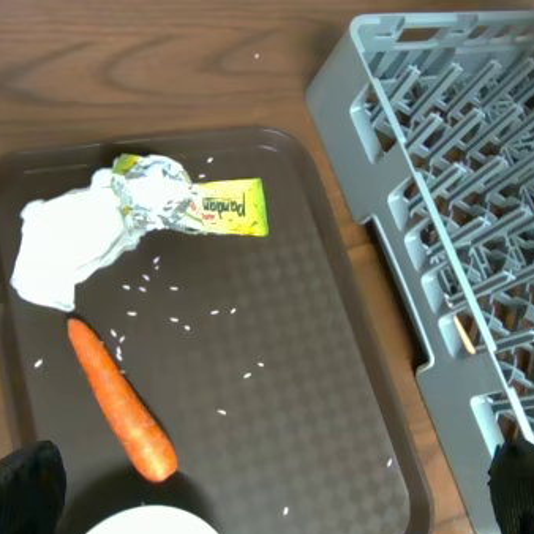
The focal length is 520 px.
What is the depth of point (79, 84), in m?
0.469
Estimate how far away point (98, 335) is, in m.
0.401
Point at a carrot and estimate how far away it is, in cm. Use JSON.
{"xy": [141, 435], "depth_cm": 36.5}
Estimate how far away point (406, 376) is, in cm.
47.7
